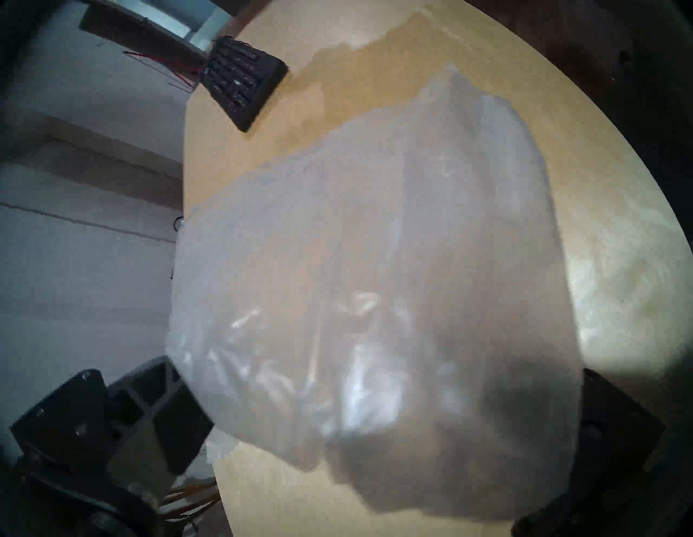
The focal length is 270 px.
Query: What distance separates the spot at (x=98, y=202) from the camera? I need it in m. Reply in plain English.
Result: Its depth is about 1.51 metres.
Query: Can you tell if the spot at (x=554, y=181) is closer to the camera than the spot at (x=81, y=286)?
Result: Yes
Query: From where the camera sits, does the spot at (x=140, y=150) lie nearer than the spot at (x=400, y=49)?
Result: No
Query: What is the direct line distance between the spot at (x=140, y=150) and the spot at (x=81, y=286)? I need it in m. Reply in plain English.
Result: Roughly 1.18 metres.
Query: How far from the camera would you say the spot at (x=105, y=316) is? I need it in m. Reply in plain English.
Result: The depth is 1.22 metres.
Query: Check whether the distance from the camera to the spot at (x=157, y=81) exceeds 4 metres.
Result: No
